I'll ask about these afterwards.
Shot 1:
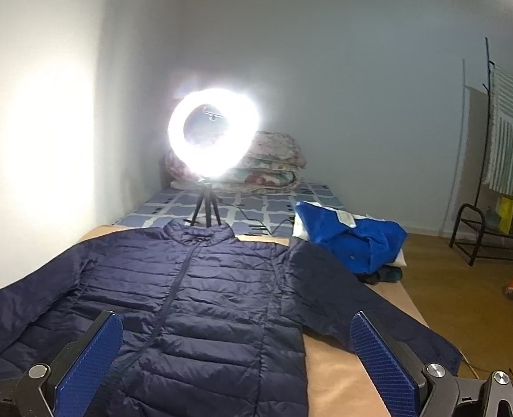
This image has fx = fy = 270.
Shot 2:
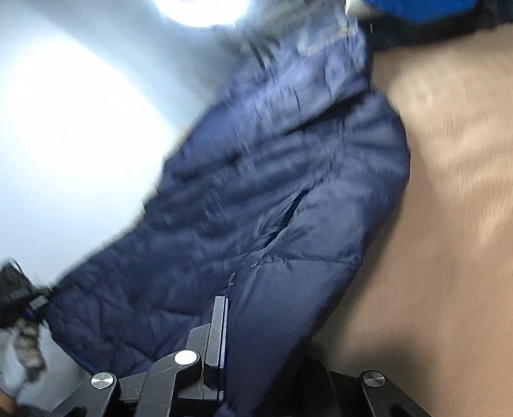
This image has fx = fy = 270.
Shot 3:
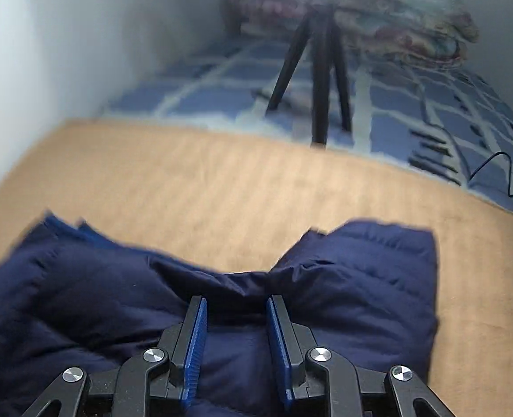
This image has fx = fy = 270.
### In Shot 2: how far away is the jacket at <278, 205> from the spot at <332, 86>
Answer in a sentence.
That's roughly 0.22 meters.

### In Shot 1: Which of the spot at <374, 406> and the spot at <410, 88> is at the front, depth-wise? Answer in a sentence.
The spot at <374, 406> is nearer the lens.

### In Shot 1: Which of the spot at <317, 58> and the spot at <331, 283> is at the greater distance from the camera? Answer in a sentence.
The spot at <317, 58>, it's more distant.

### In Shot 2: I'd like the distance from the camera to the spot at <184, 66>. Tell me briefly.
Close to 1.12 meters.

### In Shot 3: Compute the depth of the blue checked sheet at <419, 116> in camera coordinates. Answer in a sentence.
It's 0.52 meters away.

